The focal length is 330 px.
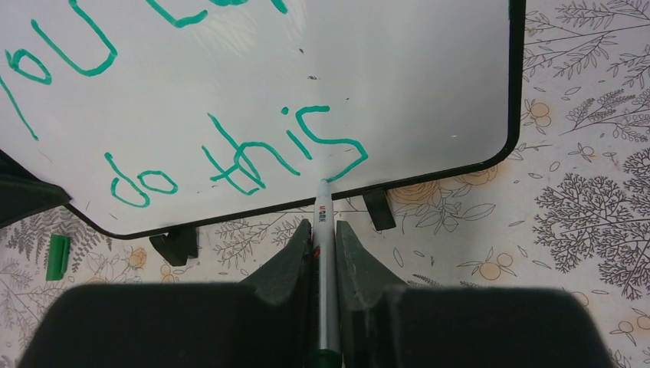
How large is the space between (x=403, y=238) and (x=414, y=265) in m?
0.019

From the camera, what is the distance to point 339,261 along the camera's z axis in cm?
9.8

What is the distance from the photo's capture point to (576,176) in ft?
0.644

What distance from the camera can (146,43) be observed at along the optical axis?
14.9 cm

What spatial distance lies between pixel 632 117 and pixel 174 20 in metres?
0.253

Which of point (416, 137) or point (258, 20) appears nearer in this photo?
point (258, 20)

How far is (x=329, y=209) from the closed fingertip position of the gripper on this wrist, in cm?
1.3

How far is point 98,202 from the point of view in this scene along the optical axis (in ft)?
0.764

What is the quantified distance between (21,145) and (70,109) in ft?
0.179

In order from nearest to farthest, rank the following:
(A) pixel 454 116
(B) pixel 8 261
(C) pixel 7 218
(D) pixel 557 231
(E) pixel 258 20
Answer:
(E) pixel 258 20, (A) pixel 454 116, (D) pixel 557 231, (C) pixel 7 218, (B) pixel 8 261

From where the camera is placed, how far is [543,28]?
0.716 feet

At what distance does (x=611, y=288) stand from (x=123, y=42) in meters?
0.280

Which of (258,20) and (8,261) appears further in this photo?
(8,261)

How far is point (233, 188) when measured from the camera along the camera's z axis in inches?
8.28

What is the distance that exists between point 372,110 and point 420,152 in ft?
0.121

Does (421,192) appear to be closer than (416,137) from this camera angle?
No

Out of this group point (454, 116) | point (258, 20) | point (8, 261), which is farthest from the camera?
point (8, 261)

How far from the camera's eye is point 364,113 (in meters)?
0.164

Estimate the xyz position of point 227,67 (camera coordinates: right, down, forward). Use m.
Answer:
(-0.047, -0.056, 0.154)

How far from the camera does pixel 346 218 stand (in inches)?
9.19

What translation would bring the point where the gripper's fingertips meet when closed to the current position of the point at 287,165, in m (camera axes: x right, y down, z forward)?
(-0.023, -0.031, 0.043)

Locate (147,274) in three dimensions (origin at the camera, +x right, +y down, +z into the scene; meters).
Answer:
(-0.151, 0.072, 0.275)

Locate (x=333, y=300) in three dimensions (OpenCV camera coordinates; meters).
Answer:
(0.001, 0.032, 0.093)

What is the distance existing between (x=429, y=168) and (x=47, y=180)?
0.249 meters

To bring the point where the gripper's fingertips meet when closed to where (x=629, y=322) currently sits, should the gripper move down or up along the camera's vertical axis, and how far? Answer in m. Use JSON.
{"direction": "down", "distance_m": 0.054}

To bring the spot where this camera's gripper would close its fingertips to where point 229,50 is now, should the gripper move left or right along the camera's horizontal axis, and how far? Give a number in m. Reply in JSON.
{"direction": "left", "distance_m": 0.044}

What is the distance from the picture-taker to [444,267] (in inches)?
8.22
